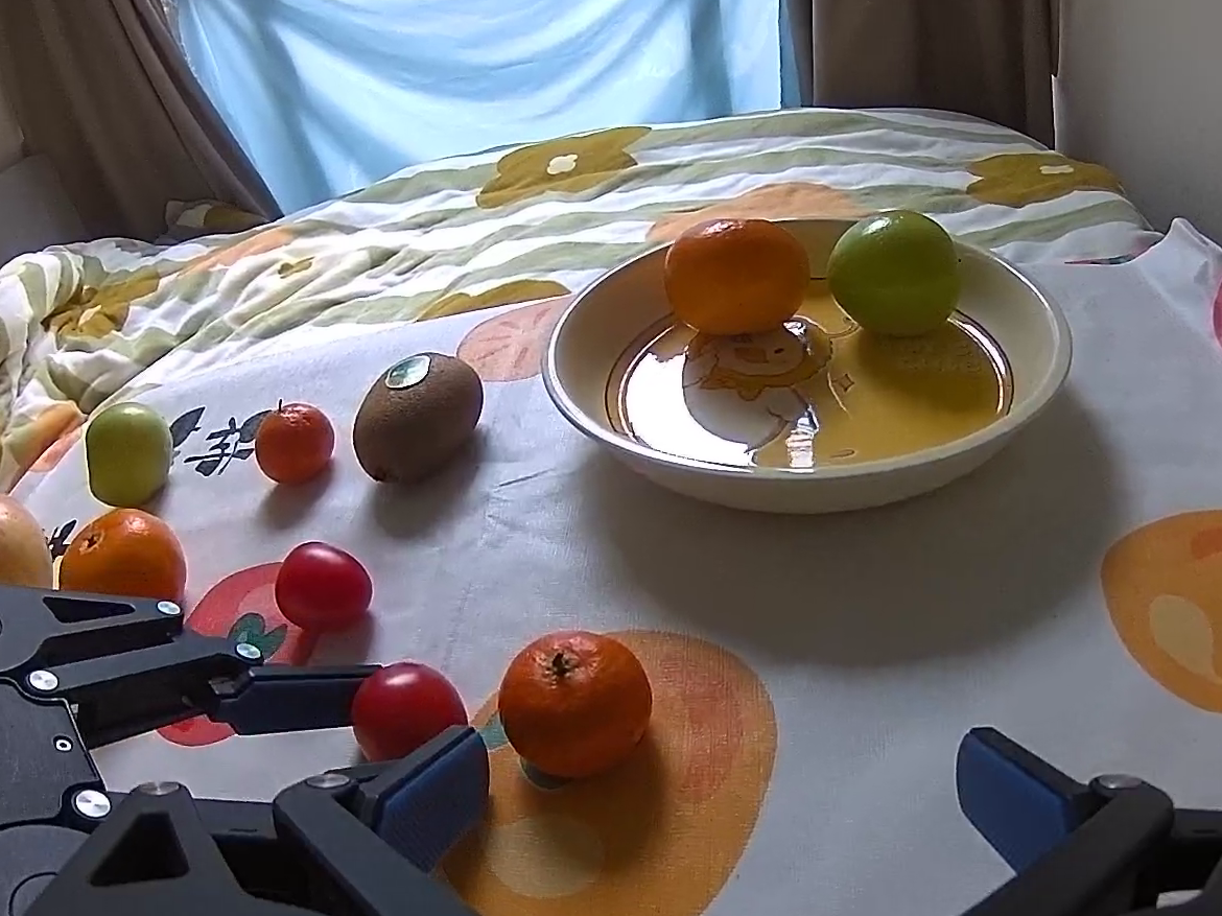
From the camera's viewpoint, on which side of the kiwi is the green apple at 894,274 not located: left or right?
left
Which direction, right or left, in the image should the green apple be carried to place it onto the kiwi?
left
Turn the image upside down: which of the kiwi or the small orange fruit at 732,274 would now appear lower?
the small orange fruit
